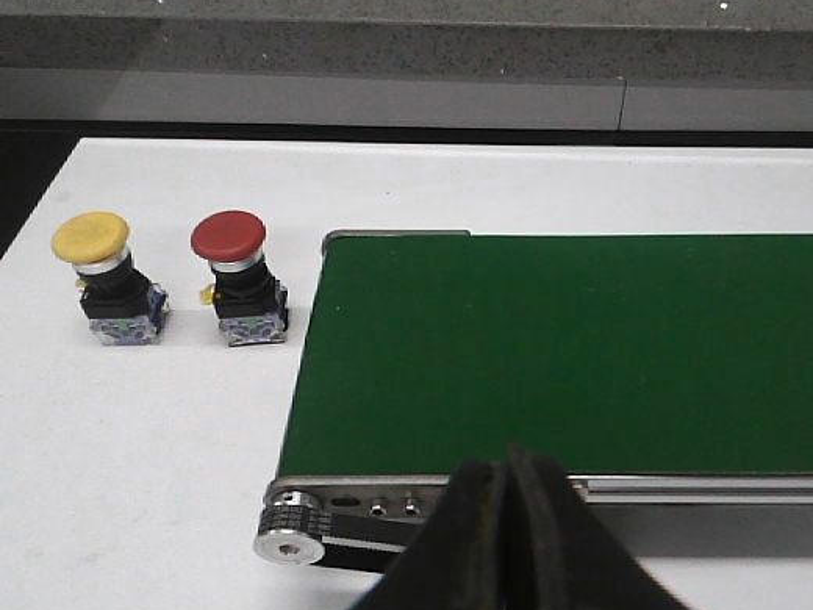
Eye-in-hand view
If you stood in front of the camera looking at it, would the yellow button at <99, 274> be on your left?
No
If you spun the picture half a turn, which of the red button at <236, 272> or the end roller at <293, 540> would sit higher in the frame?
The end roller
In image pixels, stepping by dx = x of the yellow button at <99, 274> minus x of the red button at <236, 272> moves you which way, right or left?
Left
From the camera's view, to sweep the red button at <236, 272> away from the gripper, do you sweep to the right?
No
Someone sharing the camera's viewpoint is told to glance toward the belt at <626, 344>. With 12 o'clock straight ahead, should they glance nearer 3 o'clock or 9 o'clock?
3 o'clock
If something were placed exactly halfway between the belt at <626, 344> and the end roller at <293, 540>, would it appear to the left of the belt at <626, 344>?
Yes
